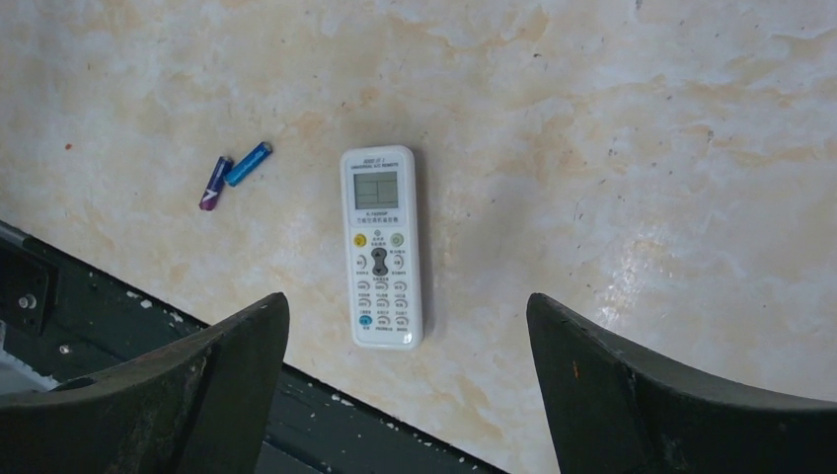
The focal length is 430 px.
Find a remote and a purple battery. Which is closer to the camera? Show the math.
Remote: at (376, 168), depth ≈ 26.7 cm
Purple battery: at (207, 204), depth ≈ 32.2 cm
Depths: 26.7 < 32.2
Closer to the camera: remote
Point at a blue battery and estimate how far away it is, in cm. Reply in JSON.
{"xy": [263, 150], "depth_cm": 30.4}
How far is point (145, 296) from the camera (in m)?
0.360
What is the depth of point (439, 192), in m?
0.281
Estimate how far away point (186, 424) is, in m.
0.080
